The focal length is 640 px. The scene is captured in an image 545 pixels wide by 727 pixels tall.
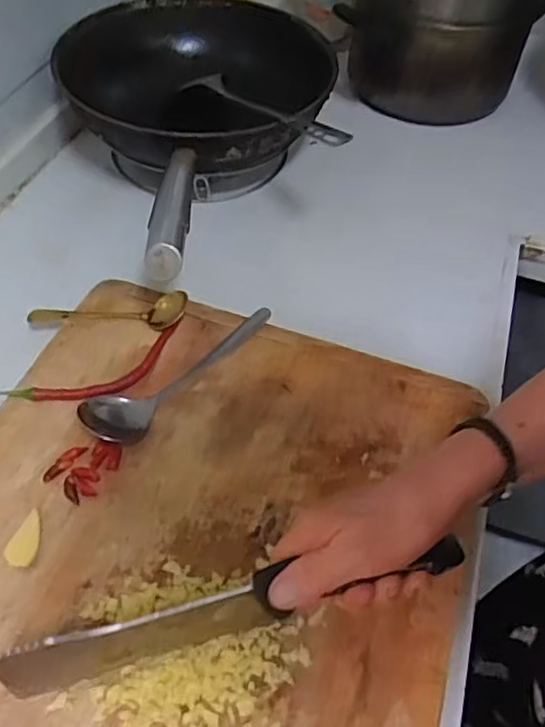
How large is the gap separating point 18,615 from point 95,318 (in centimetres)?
27.0

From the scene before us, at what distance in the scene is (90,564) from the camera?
460mm

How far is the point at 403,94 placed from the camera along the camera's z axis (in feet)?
2.773

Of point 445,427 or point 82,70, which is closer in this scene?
point 445,427

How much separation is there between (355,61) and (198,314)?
463 millimetres

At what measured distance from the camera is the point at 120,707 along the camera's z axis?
40.4 centimetres

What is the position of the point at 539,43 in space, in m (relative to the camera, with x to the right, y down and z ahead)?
(0.402, -0.483, 0.970)

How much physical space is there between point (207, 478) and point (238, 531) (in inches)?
1.98

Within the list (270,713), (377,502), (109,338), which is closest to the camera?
(377,502)

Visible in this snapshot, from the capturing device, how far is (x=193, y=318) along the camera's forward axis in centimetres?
60.1

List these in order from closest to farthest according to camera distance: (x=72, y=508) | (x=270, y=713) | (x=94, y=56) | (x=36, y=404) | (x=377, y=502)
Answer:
(x=377, y=502)
(x=270, y=713)
(x=72, y=508)
(x=36, y=404)
(x=94, y=56)

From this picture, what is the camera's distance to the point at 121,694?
408 mm

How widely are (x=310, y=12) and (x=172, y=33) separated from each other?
0.248m

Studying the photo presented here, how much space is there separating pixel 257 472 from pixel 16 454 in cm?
19.3

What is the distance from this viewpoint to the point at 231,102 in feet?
2.417

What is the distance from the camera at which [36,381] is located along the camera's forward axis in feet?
1.766

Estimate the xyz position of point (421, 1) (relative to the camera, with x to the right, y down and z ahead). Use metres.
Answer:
(0.173, -0.420, 0.743)

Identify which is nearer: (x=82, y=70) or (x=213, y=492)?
(x=213, y=492)

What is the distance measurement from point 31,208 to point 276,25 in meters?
0.387

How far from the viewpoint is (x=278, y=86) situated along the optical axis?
0.956 m

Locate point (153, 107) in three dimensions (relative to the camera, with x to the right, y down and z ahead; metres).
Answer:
(-0.145, -0.309, 0.767)

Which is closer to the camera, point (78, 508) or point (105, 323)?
point (78, 508)

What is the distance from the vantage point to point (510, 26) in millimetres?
789
